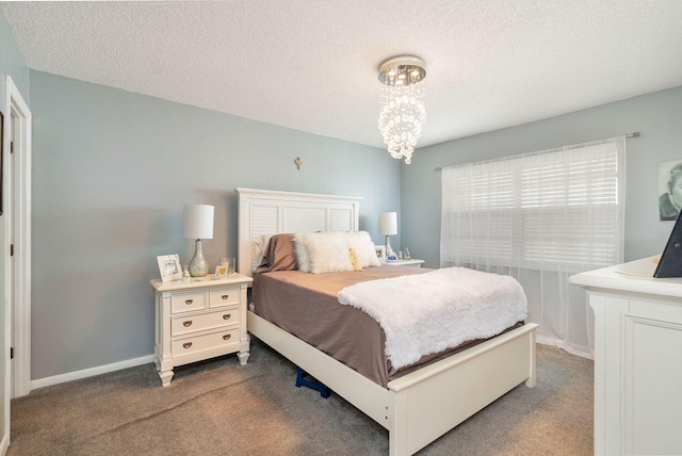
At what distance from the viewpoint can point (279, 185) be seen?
3.50 metres

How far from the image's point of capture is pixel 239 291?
267cm

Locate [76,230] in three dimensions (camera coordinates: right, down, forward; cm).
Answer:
(-217, 2, 240)

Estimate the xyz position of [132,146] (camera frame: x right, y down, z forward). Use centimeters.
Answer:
(-187, -73, 263)

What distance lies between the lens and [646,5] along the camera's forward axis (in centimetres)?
159

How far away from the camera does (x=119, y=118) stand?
2.58 metres

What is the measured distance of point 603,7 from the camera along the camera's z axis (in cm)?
160

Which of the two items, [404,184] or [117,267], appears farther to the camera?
[404,184]

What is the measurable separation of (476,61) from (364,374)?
7.43ft

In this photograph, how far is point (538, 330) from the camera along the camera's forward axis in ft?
10.7

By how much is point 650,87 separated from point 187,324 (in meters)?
4.40

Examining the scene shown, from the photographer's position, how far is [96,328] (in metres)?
2.47

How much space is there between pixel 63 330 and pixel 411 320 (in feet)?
8.97

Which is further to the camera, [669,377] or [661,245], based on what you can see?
[661,245]

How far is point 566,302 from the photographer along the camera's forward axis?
301 centimetres

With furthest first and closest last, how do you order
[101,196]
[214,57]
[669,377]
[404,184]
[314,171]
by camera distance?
1. [404,184]
2. [314,171]
3. [101,196]
4. [214,57]
5. [669,377]

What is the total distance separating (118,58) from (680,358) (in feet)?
10.6

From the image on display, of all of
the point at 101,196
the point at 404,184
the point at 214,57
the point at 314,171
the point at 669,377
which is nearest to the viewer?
the point at 669,377

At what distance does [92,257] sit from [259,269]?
138 cm

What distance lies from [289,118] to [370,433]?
298 centimetres

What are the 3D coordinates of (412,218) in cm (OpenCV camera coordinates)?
(112, -14, 457)

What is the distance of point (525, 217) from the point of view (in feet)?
10.9

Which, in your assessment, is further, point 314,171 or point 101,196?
point 314,171
